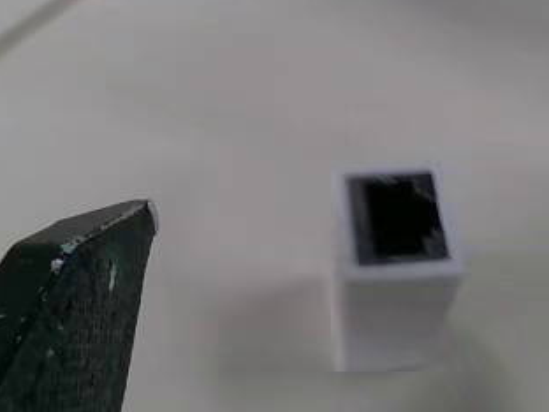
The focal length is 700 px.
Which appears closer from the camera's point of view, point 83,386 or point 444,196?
point 83,386

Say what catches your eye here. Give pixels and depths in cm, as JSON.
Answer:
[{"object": "coupler", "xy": [391, 289], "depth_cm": 9.9}]

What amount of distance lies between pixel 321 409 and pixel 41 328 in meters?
0.057

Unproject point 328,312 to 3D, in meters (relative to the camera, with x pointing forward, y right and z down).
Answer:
(0.121, 0.009, 0.018)

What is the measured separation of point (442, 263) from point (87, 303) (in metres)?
0.048

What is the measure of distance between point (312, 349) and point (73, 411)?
51 millimetres

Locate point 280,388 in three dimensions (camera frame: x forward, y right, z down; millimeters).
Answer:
(114, 1, 29)

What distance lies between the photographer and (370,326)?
4.21 inches

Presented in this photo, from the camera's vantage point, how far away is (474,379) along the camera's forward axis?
11.3cm

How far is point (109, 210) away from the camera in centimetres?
9.8

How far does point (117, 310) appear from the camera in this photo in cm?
8.9

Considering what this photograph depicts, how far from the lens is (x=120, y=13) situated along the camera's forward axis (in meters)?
0.164

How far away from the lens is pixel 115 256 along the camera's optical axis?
0.290 ft

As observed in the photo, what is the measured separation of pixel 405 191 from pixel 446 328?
0.030 m

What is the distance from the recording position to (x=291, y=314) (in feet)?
0.394

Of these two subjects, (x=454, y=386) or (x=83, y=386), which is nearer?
(x=83, y=386)

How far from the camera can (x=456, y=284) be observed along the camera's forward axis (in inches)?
3.91
